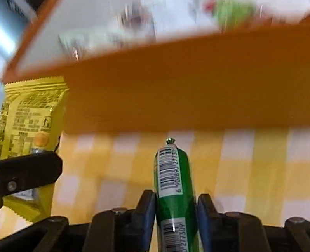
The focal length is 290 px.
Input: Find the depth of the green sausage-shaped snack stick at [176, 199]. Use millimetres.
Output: 132 mm
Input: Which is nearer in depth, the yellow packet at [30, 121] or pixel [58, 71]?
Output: the yellow packet at [30, 121]
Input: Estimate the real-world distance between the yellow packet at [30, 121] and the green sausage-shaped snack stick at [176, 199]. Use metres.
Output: 0.086 m
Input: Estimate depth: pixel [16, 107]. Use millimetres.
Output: 155 mm
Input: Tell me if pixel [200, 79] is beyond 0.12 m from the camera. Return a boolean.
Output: true
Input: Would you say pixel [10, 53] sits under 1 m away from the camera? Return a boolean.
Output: false
